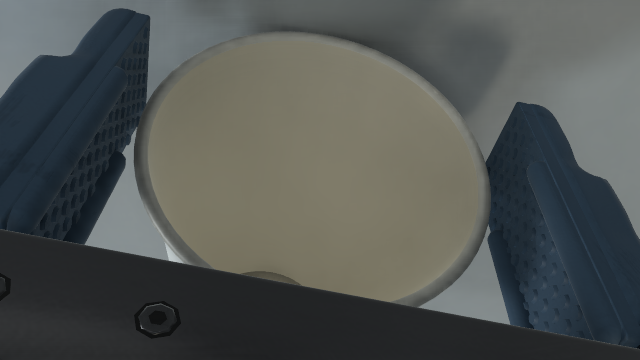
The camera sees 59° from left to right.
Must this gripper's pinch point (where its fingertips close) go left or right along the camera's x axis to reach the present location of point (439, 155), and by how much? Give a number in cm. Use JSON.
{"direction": "right", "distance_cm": 3.3}

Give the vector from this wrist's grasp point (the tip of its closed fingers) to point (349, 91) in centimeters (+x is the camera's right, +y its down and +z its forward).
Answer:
(0.7, -0.8, 2.7)

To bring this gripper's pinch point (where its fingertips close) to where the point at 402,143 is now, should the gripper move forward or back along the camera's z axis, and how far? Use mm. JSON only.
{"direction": "forward", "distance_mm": 27}

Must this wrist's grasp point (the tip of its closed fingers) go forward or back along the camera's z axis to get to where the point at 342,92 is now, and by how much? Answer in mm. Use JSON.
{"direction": "forward", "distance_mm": 28}

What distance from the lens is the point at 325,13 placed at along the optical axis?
16.4 cm

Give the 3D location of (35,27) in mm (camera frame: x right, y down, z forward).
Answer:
(-83, -45, 166)

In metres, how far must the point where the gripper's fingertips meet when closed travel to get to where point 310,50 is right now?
0.026

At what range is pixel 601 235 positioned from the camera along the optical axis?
0.108 m

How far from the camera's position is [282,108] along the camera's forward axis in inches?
7.30

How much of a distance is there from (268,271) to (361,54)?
4.88 inches

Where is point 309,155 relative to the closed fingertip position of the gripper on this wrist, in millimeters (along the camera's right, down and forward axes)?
(-6, 11, 50)

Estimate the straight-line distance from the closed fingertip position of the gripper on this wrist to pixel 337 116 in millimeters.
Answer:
35

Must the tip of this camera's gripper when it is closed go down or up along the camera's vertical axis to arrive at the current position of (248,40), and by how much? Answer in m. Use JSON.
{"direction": "up", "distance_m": 0.019}

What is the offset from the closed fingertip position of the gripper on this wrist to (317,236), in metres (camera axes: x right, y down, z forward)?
(-0.003, 0.043, 0.079)

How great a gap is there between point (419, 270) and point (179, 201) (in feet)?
0.251

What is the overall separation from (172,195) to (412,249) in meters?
0.076

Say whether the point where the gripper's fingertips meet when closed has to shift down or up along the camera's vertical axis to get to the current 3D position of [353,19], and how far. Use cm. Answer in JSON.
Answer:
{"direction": "up", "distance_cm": 2.7}

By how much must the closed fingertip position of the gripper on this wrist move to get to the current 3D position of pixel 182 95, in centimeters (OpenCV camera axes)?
(-3.9, -0.3, 0.0)

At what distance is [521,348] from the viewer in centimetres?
6.9

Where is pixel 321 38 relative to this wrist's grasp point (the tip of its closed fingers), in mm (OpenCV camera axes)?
(-2, -22, 15)
